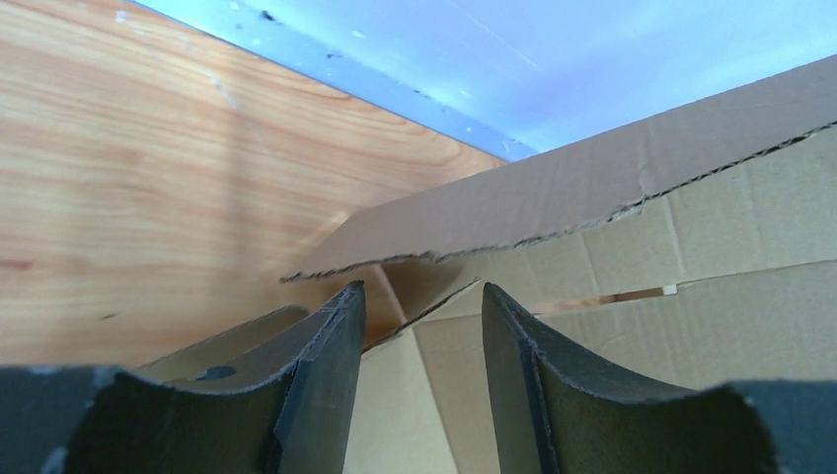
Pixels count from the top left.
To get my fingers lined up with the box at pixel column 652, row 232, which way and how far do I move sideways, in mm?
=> My estimate is 82 millimetres right.
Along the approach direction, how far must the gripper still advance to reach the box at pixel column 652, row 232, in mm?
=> 17 millimetres ahead.
